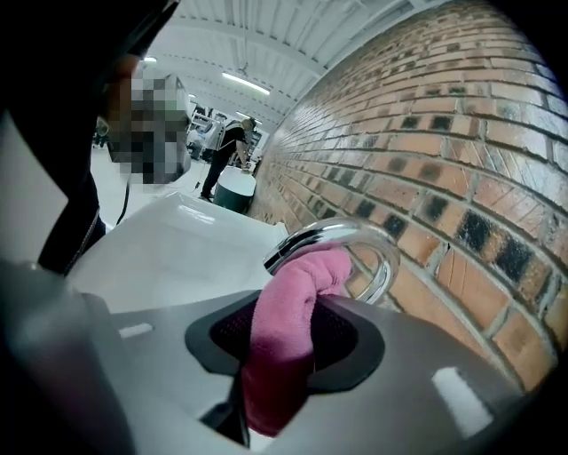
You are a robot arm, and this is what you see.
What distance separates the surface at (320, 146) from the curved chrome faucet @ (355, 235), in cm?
62.5

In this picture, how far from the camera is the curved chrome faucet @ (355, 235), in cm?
9.2

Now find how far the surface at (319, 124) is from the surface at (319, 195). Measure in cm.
55.0

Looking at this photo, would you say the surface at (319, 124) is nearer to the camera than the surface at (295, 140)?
yes

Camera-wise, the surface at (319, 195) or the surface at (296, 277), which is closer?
surface at (296, 277)

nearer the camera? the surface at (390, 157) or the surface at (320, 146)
surface at (390, 157)

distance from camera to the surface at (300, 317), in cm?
6.9

